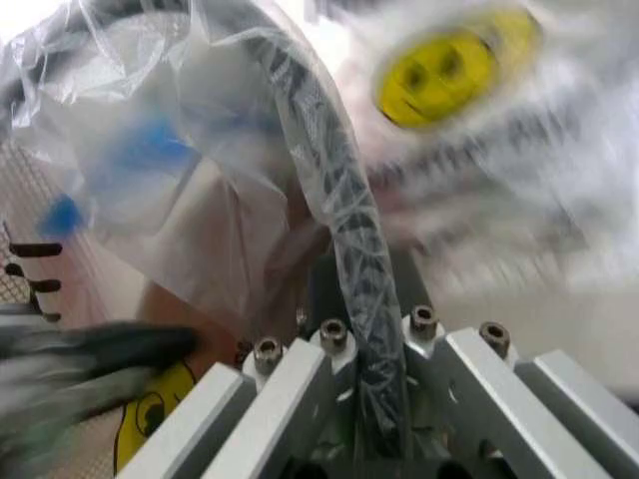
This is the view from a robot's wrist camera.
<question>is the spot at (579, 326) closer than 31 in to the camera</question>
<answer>Yes</answer>
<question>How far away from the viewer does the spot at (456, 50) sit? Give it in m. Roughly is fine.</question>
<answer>Approximately 0.29 m</answer>
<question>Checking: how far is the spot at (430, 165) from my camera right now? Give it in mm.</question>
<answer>Approximately 307 mm</answer>
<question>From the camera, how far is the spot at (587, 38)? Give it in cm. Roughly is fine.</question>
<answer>Approximately 26 cm</answer>
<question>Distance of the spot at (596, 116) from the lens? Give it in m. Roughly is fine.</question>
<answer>Approximately 0.27 m</answer>
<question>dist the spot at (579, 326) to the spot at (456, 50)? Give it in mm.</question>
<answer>Approximately 251 mm</answer>
